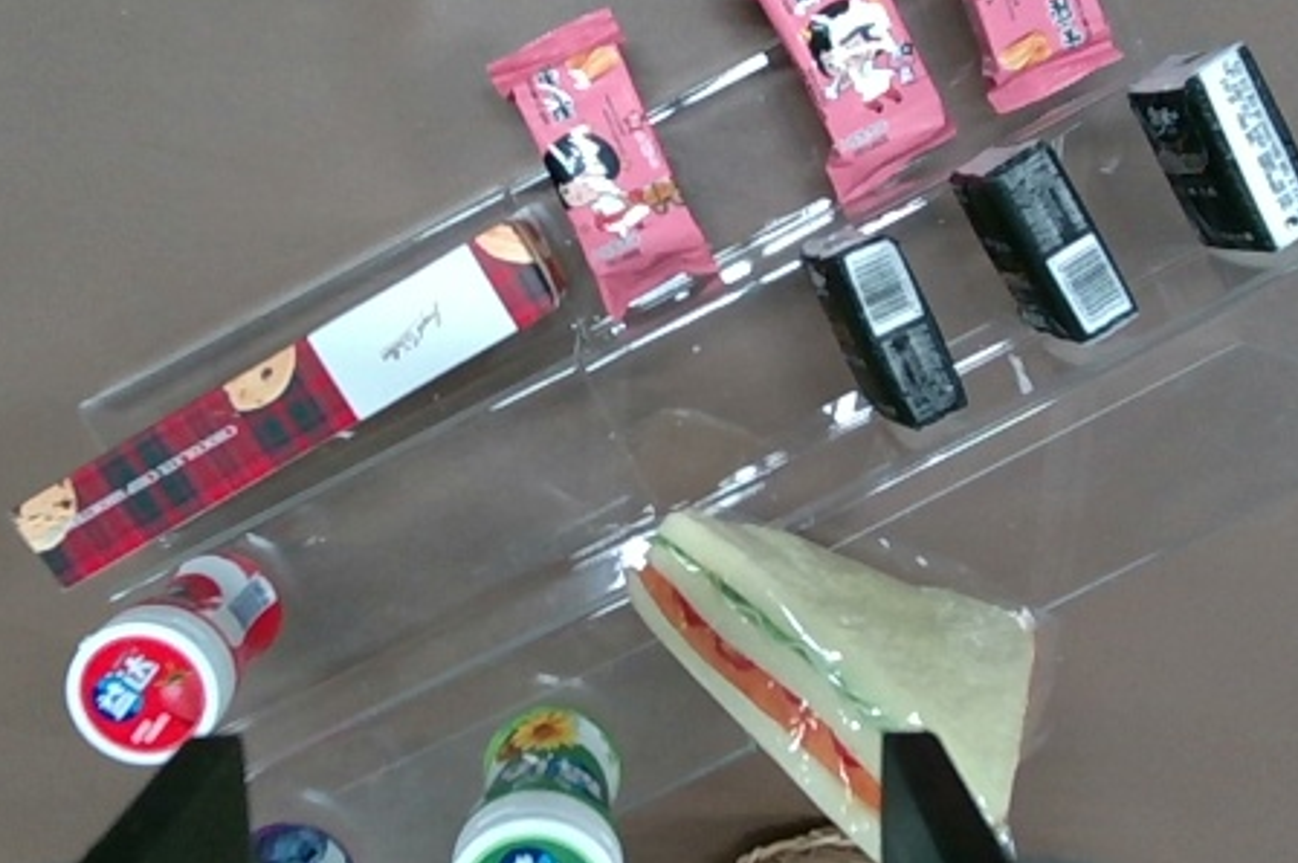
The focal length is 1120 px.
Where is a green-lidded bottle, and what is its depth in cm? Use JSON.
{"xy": [540, 849], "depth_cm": 33.9}
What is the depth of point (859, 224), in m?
0.494
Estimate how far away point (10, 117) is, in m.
0.535
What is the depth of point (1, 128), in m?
0.536
